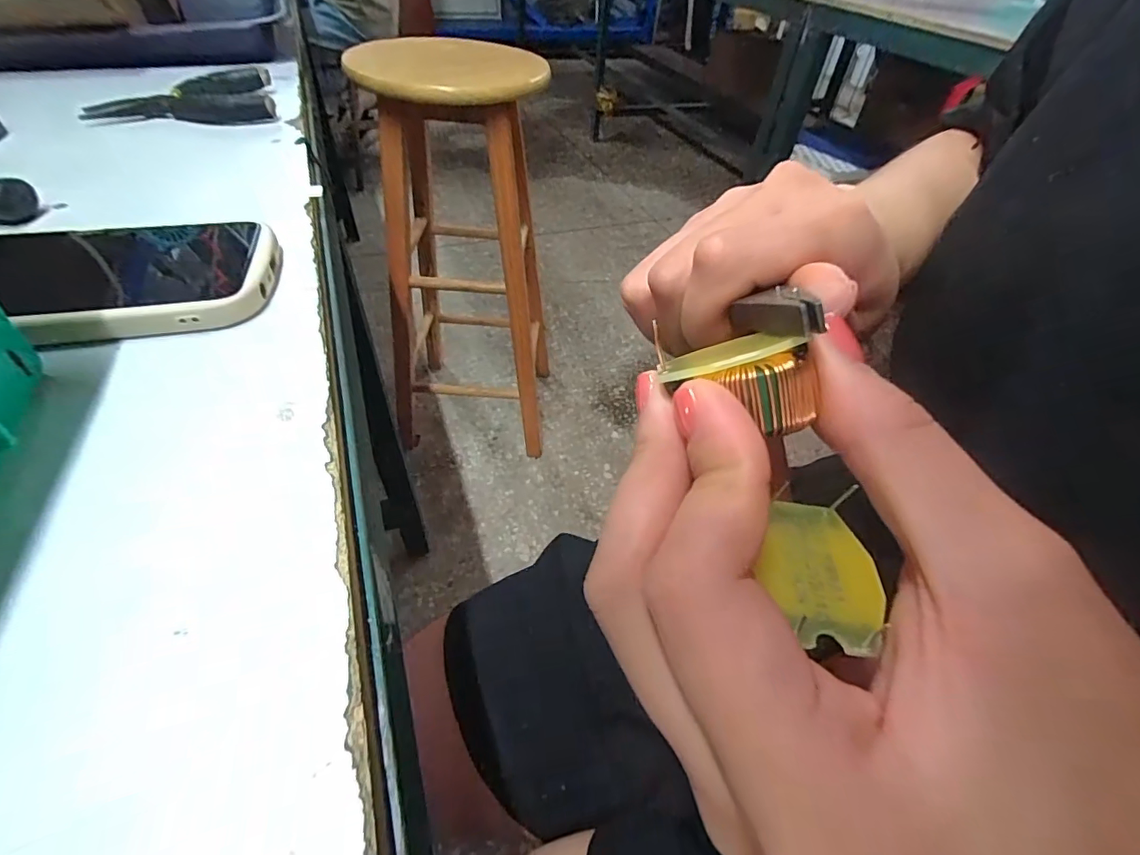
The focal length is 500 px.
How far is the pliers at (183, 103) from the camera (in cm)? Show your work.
Edge pixels: (79, 114), (270, 93)
Actual size across the line of sight ~ 14.8 cm
Apparent size = sqrt((270 - 79)**2 + (114 - 93)**2) = 192 px
Depth = focal length * actual size / apparent size = 500 * 14.8 / 192 = 38.5 cm
